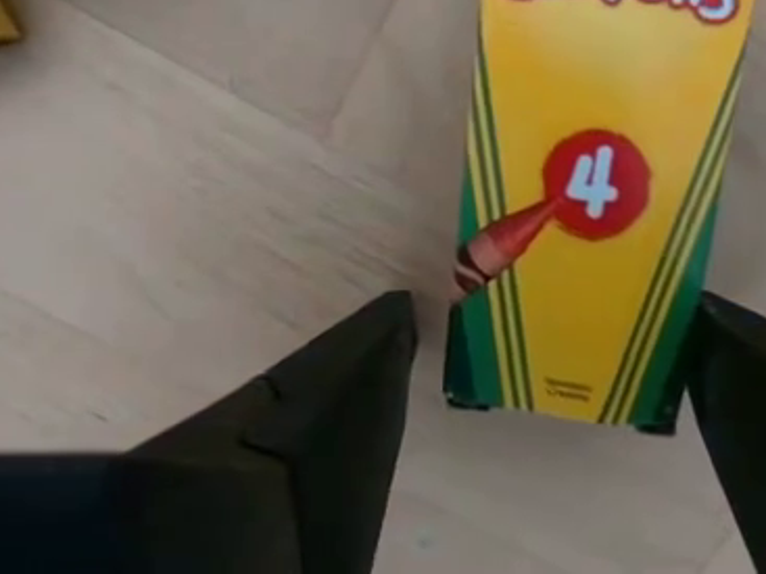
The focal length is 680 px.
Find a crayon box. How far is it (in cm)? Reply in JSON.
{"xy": [618, 115], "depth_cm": 8.3}
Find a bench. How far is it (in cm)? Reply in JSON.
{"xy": [142, 259], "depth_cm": 10.5}
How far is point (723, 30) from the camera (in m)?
0.081
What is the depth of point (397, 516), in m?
0.112
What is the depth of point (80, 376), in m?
0.108
